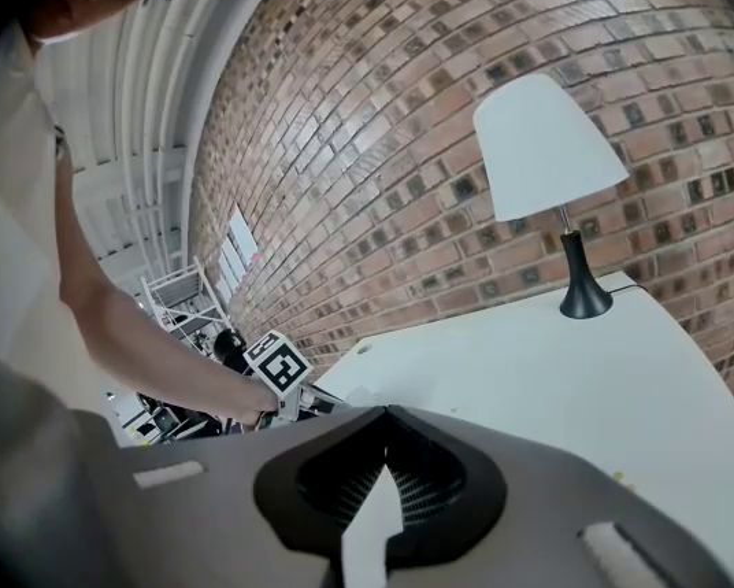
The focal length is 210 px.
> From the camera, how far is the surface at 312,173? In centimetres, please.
It's about 62.8 centimetres away.
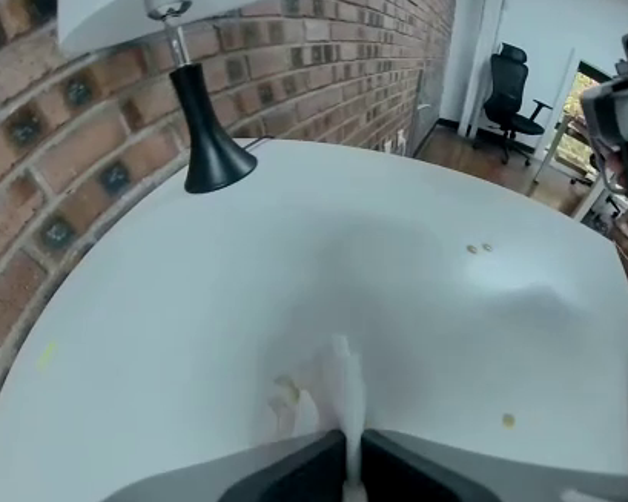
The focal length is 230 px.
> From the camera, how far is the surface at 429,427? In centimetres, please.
It's about 8.4 centimetres away.
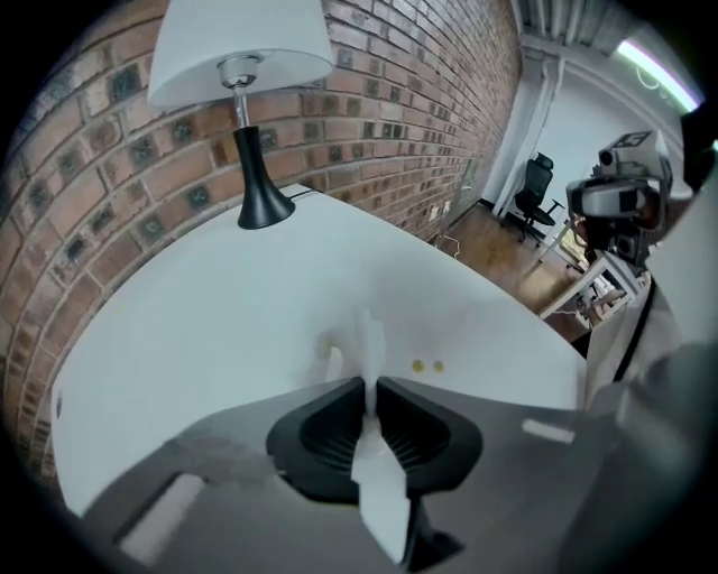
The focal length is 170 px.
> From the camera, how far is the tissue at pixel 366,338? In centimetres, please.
It's about 13.7 centimetres away.
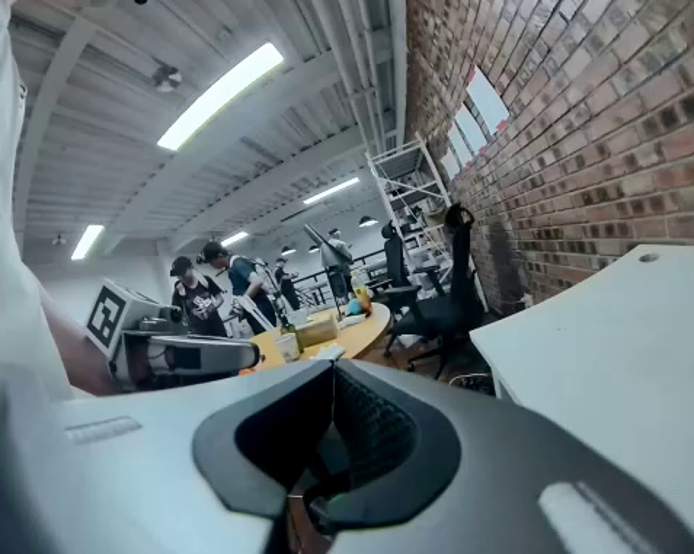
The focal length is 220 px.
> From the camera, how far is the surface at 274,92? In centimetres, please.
It's about 168.6 centimetres away.
